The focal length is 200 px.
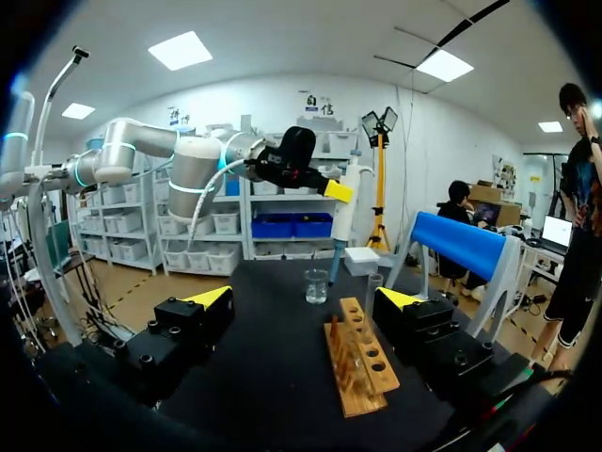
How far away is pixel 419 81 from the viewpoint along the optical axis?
6.463ft

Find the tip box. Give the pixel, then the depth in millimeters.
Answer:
(362,261), 668 millimeters

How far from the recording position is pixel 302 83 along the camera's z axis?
86.49 inches

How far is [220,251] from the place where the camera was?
6.833 feet

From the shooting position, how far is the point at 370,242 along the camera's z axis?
6.323 feet

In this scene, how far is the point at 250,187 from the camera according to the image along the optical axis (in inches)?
76.27

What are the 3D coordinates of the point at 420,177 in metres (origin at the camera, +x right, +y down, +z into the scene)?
(1.686, -0.615, 2.495)

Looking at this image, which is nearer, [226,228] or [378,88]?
[226,228]

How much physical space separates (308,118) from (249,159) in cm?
229.1

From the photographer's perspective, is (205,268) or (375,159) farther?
(375,159)

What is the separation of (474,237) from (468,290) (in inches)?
80.07

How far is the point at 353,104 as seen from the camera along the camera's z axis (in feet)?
7.499

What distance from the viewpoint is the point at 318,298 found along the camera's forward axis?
1.692 feet

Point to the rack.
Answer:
(362,362)

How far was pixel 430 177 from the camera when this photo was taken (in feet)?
8.219

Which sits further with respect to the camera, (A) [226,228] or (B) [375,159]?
(B) [375,159]

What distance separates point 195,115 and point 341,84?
207.5 centimetres

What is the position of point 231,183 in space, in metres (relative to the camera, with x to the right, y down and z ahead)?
(-0.764, -0.383, 1.957)

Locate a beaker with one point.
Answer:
[317, 285]

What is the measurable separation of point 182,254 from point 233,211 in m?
0.835
